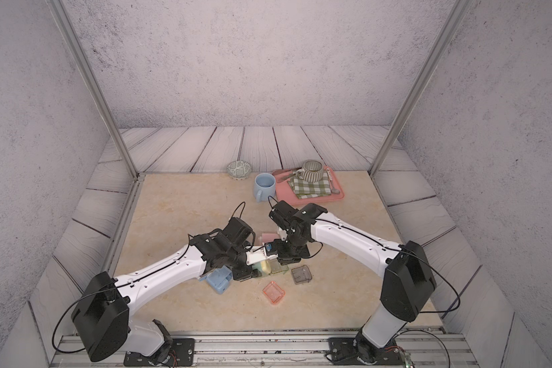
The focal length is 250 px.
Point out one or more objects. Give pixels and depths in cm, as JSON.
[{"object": "red transparent tray", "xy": [272, 290], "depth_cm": 87.0}, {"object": "green checkered cloth", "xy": [302, 189], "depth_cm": 114.7}, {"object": "metal spoon", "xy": [335, 191], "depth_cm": 114.4}]
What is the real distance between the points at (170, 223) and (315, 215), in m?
0.655
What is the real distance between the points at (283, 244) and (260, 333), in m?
0.311
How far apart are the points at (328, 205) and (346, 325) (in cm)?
48.4
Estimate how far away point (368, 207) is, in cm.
110.4
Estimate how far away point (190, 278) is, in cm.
54.3
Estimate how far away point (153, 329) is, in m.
0.613
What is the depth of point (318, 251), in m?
0.686
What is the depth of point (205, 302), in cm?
84.6
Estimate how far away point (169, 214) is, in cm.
108.5
